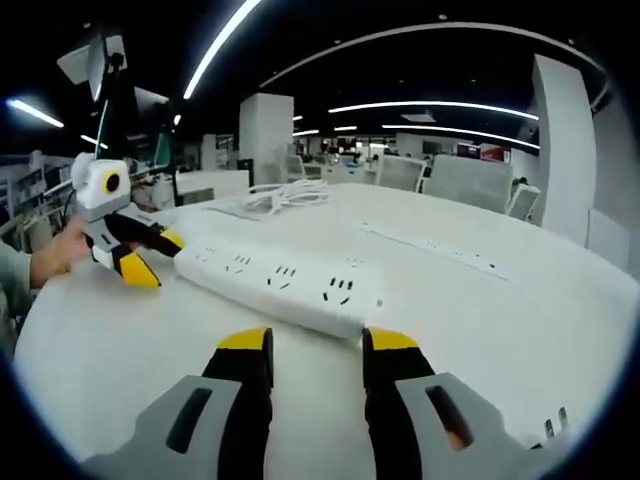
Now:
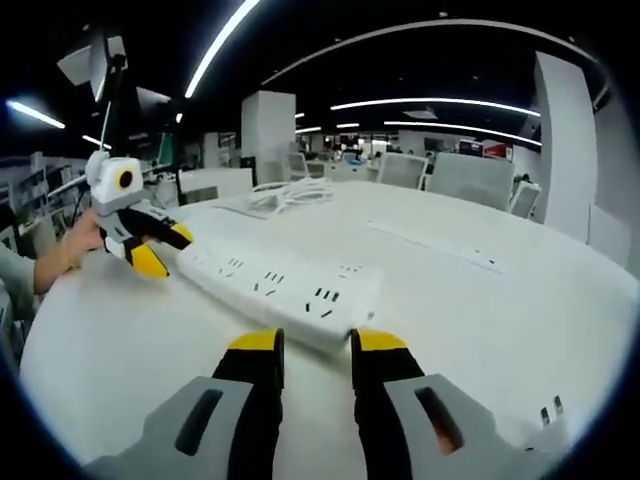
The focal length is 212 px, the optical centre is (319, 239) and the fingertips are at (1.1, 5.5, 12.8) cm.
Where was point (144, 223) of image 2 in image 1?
[132, 229]
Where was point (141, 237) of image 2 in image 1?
[129, 244]
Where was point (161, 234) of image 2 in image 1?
[150, 241]
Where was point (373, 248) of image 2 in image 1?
[370, 251]
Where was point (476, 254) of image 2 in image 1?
[476, 258]
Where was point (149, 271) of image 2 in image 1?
[139, 280]
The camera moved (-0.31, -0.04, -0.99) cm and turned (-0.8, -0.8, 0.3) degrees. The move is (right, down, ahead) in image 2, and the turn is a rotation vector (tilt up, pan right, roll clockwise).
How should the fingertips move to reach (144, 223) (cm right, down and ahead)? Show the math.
Same point in image 1: (132, 229)
Lens distortion: too large to triangulate
Depth by eye ≈ 18.9 cm
Right of the camera ≈ -20.9 cm
Down from the camera ≈ -1.9 cm
Offset = (right, down, depth) - fingertips = (-20.9, -1.9, 18.9) - (1.1, 5.5, 12.8) = (-22.0, -7.4, 6.1) cm
Between the fingers? no
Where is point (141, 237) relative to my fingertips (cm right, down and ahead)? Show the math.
Same point in image 1: (129, 244)
Lens distortion: too large to triangulate
Depth by eye ≈ 18.6 cm
Right of the camera ≈ -21.1 cm
Down from the camera ≈ -0.2 cm
Offset = (right, down, depth) - fingertips = (-21.1, -0.2, 18.6) - (1.1, 5.5, 12.8) = (-22.2, -5.7, 5.8) cm
Between the fingers? no
